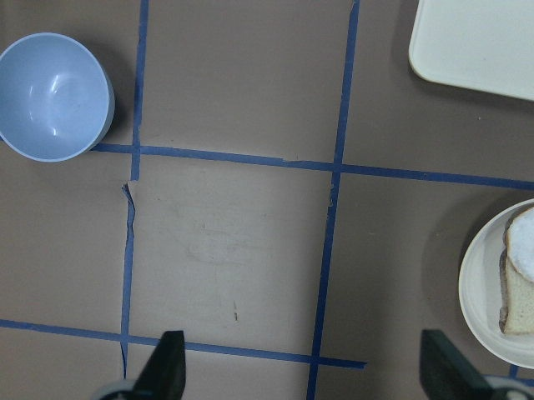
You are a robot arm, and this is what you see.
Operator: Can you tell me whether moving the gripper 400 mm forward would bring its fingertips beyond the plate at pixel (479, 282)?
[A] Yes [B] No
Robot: A
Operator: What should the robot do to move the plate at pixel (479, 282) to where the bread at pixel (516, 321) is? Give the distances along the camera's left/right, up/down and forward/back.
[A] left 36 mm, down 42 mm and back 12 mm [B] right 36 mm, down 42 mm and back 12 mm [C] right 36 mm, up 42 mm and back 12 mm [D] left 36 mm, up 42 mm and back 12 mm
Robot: B
